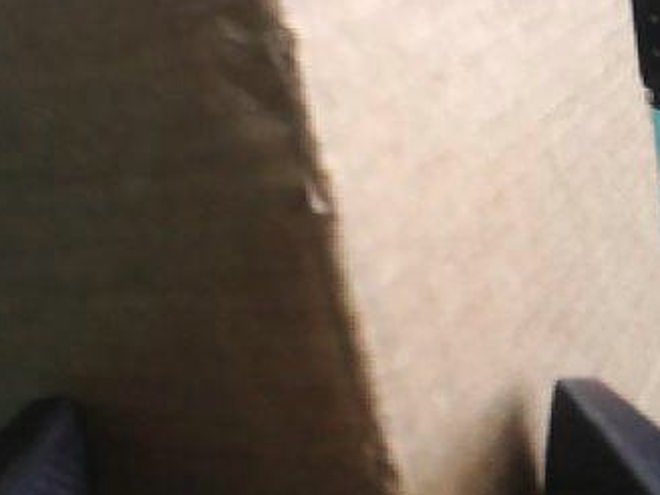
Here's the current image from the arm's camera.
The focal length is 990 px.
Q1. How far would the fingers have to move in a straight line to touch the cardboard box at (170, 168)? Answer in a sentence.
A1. From the end effector fingertips to the cardboard box at (170, 168) it is 43 millimeters.

